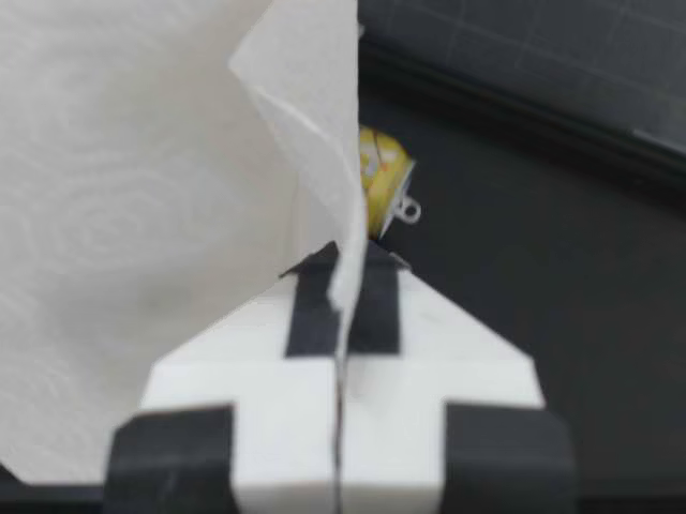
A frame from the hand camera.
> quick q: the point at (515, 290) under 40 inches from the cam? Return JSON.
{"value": true}
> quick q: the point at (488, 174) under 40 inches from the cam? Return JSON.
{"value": true}
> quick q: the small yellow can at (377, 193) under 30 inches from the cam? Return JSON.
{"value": true}
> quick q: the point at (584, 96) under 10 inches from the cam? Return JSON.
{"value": false}
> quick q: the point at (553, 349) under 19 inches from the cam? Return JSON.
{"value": true}
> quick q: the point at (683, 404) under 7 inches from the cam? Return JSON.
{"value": false}
